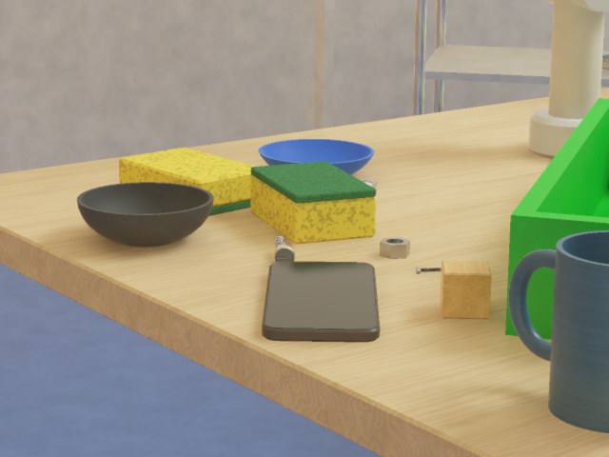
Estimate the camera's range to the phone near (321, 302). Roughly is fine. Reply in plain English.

Maybe 105 cm.

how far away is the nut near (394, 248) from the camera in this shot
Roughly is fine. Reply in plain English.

Roughly 118 cm.

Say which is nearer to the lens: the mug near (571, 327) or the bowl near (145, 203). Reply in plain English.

The mug.

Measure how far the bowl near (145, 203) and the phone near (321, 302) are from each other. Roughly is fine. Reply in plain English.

I'd say 25 cm.

